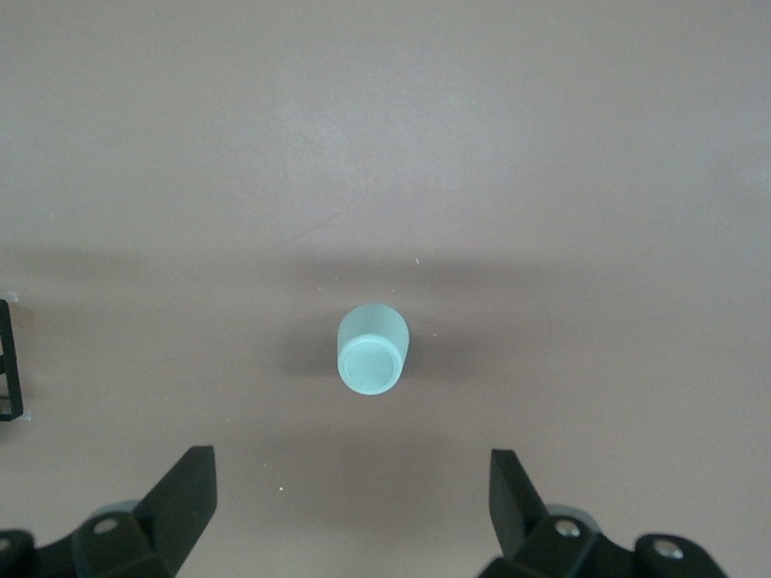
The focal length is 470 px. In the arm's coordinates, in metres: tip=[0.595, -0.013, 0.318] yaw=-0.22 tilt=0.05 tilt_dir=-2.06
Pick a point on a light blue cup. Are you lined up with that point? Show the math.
Light blue cup: pixel (374, 334)
Going straight down, the gripper lands at: (378, 298)
Error right in the image ≈ -0.003 m
Error up in the image ≈ -0.018 m
Image right, in the arm's axes = (cos(yaw), sin(yaw)) = (cos(-0.22), sin(-0.22)) = (0.976, -0.218)
Image up, in the arm's axes = (-sin(yaw), cos(yaw)) = (0.218, 0.976)
Move = error right × image right + error up × image up = -0.003 × (0.976, -0.218) + (-0.018) × (0.218, 0.976) = (-0.007, -0.017) m
New position = tip + move = (0.595, -0.013) + (-0.007, -0.017) = (0.588, -0.030) m
Distance to move = √((-0.007)² + (-0.017)²) = 0.018 m
Lined up (within 0.02 m)? 0.018 < 0.02, so yes
